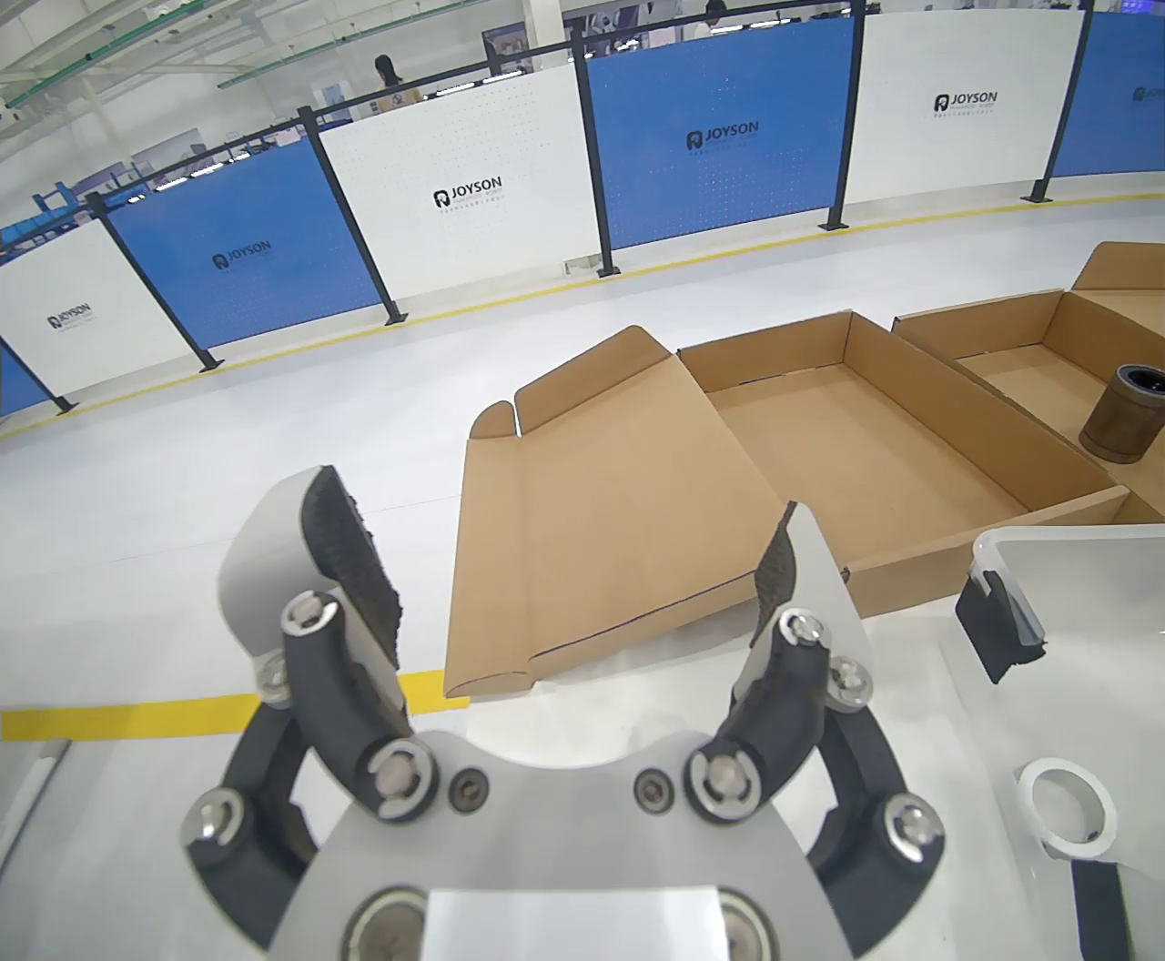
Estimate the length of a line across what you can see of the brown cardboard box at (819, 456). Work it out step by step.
Real size ≈ 48.5 cm
Edges: (459, 533), (1022, 413)
Apparent size = √((1022 - 459)² + (533 - 413)²) = 576 px
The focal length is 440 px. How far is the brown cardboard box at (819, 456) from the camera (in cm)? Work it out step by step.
Depth = focal length × real size / apparent size = 440 × 48.5 / 576 = 37.0 cm
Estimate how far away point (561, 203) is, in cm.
248.0
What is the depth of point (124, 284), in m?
2.457
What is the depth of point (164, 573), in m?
1.417
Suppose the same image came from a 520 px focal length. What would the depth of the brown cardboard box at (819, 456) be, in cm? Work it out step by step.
Depth = focal length × real size / apparent size = 520 × 48.5 / 576 = 43.8 cm
